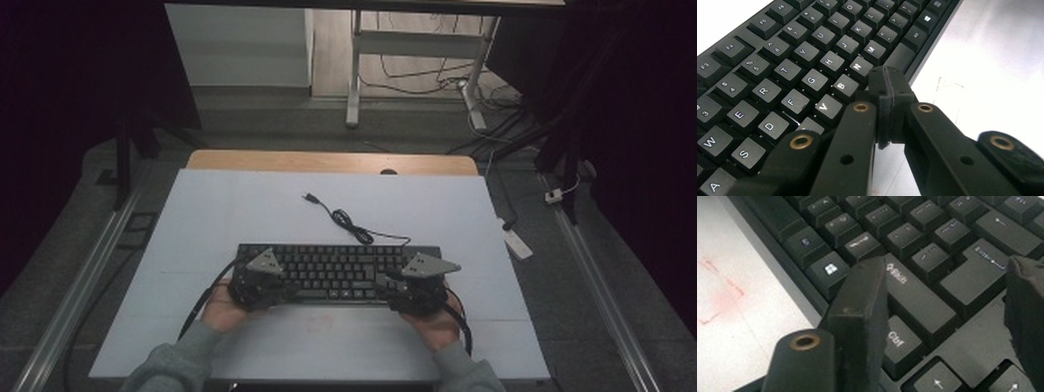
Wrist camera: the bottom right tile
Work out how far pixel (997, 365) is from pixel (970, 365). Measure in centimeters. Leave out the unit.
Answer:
1.0
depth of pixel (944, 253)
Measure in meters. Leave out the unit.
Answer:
0.157
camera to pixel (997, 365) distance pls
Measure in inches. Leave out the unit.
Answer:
5.0
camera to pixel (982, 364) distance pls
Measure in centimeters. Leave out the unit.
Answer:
12.9
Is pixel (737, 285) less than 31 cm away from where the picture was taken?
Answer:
Yep
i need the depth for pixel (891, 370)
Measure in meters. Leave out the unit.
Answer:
0.135
